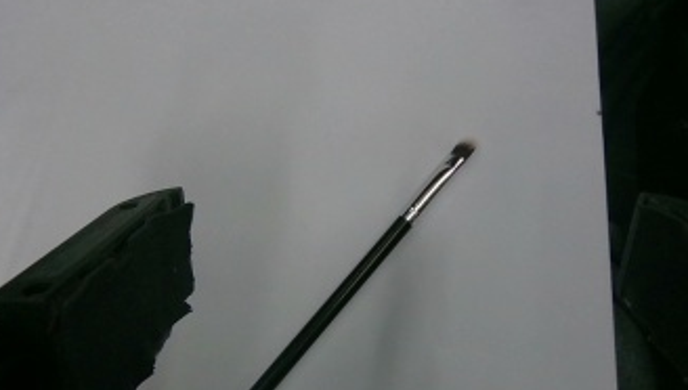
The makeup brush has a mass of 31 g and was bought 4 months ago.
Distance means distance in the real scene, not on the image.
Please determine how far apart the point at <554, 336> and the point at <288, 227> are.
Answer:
From the point at <554, 336> to the point at <288, 227> it is 0.126 metres.
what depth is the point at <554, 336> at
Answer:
Seen from the camera, the point at <554, 336> lies at a depth of 0.191 metres.
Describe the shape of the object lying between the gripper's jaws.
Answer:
It is long, thin and straight, with a small tuft at one end.
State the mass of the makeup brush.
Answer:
The makeup brush has a mass of 31 g.
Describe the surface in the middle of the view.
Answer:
It is a plain, flat, pale grey or white surface.
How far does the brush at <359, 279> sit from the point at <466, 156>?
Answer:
The direct distance between the point at <466, 156> and the brush at <359, 279> works out to 0.079 metres.
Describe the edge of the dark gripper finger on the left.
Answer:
Its edge looks ragged and torn, with uneven, jagged bits.
